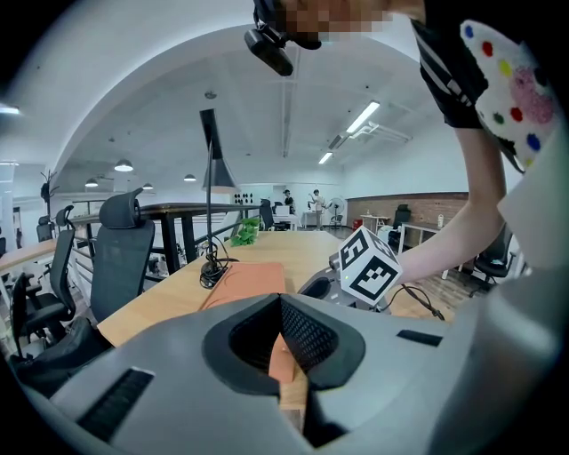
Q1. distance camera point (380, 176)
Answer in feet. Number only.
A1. 11.8

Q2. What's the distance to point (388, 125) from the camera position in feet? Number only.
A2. 8.0

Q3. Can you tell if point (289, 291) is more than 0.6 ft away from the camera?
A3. Yes.

